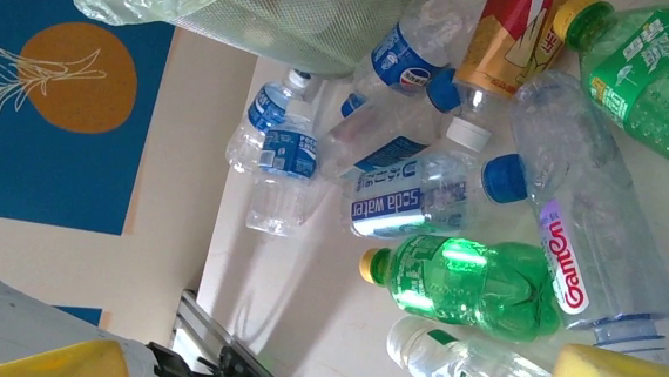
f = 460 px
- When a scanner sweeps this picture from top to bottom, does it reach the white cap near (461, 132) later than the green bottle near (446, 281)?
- No
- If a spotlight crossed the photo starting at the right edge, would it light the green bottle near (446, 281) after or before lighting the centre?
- Before
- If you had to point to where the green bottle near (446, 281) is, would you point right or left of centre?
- Right
